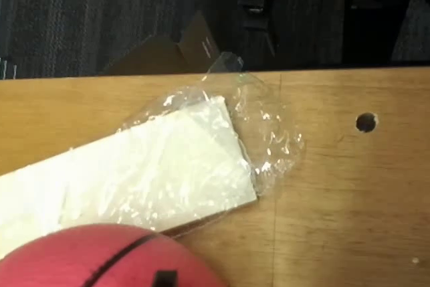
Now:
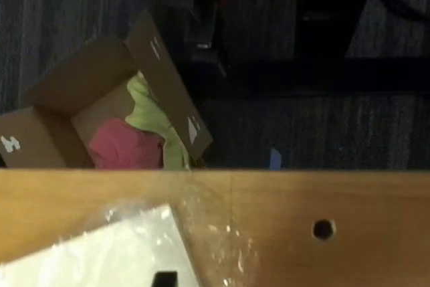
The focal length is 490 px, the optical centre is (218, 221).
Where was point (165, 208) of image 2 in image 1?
[220, 99]
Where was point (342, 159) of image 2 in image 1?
hidden
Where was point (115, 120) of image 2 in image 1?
hidden
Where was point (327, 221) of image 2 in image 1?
[370, 114]
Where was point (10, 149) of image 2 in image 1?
hidden
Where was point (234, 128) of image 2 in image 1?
hidden
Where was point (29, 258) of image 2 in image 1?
[95, 141]
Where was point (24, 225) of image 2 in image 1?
[91, 125]
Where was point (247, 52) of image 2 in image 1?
[295, 58]
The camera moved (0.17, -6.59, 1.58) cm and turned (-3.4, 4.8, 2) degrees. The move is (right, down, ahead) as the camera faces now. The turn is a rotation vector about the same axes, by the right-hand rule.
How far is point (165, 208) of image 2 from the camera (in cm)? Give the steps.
Match in image 1: (220, 99)
Lens distortion: small
Corrected for the turn = (220, 99) rotated by (3.4, -4.8, -2) degrees = (174, 68)
Parallax in y = 68 - 208 = -140 px
Pixels from centre = 68 - 221 = -153 px
Depth = (focal length * move down - pixels from centre * move ahead) / parallax = (490 * (-6.59) - (-153) * 1.58) / (-140) = (-3229.1 - (-241.74)) / (-140) = -2987.36 / (-140) = 21.3 cm
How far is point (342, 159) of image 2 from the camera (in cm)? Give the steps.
Match in image 1: hidden, so can't triangulate
Estimated depth: about 108.3 cm
